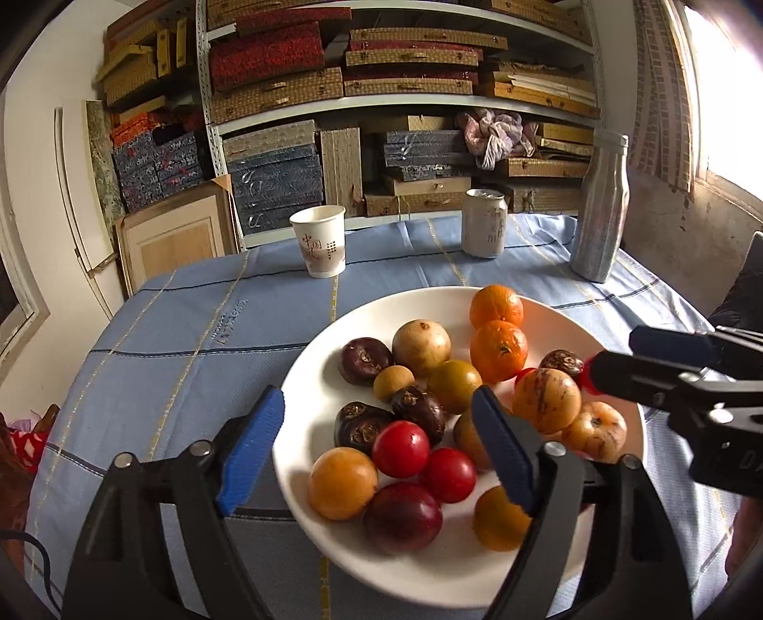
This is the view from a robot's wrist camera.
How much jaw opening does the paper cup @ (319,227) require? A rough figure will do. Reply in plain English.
Around 59 mm, I'd say.
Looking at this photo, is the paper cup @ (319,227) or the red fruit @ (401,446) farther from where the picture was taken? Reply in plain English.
The paper cup sits farther back.
